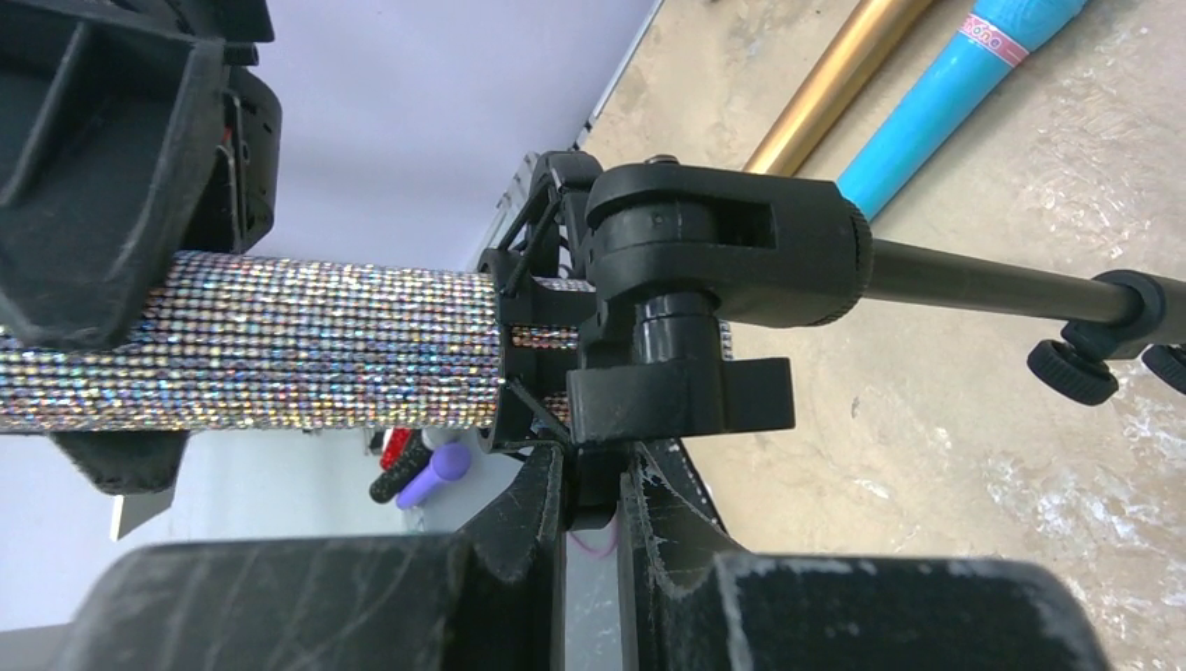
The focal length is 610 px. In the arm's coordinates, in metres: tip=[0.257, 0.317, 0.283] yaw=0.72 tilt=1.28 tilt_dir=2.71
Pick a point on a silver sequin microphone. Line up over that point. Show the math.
Silver sequin microphone: at (277, 343)
Where the gripper would land: (1020, 475)
Offset right in the picture: about -0.014 m
Offset up in the picture: about 0.019 m
Picture right, in the arm's axes = (cos(yaw), sin(yaw)) = (cos(0.72), sin(0.72)) = (0.752, 0.659)
Picture up, in the arm's axes = (-sin(yaw), cos(yaw)) = (-0.659, 0.752)
Move = offset right * picture right + offset up * picture up = -0.014 * (0.752, 0.659) + 0.019 * (-0.659, 0.752) = (-0.023, 0.005) m
Goal = tip + move = (0.257, 0.317) + (-0.023, 0.005) = (0.234, 0.322) m
Distance to move = sqrt((-0.023)^2 + 0.005^2) = 0.024 m
Lined up before the move (within 0.02 m)? 0.024 >= 0.02, so no
